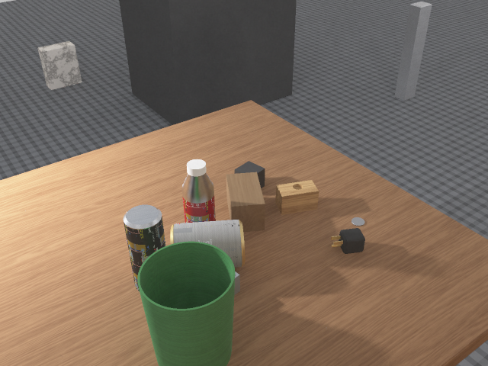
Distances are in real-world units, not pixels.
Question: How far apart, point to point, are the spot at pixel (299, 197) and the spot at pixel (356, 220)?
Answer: About 10.8 cm.

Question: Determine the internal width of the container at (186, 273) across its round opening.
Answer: About 10.9 cm.

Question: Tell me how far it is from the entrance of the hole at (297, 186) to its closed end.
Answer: About 0.7 cm.

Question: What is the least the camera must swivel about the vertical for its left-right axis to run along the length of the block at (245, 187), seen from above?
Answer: About 83°.

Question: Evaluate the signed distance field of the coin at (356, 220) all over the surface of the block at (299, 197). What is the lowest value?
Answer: About 6.5 cm.

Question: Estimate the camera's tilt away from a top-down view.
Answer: About 56°.

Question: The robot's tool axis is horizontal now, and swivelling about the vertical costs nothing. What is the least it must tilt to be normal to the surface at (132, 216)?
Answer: About 90°.

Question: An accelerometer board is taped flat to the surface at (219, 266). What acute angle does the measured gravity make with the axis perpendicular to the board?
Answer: About 87°.

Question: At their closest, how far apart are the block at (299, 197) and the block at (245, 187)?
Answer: About 3.2 cm.

